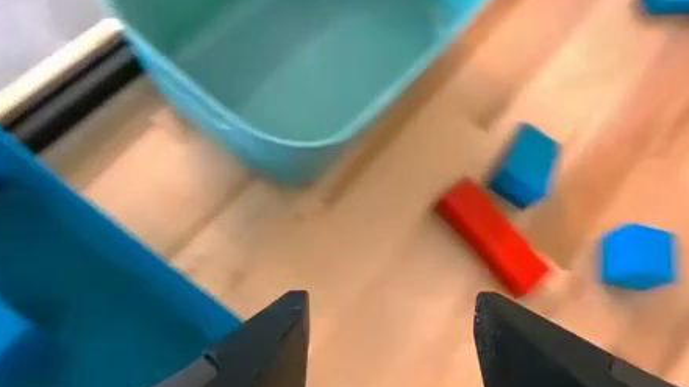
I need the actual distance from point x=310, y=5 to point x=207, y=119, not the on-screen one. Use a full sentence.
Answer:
The direct distance between point x=310, y=5 and point x=207, y=119 works out to 13.0 cm.
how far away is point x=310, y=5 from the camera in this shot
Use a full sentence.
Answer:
From the viewpoint of this photo, point x=310, y=5 is 34.6 cm away.
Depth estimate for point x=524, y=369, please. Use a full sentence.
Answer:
The depth of point x=524, y=369 is 8.2 cm.
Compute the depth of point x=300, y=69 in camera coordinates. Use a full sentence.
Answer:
Seen from the camera, point x=300, y=69 lies at a depth of 32.7 cm.
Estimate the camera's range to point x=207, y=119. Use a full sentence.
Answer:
Point x=207, y=119 sits 26.1 cm from the camera.
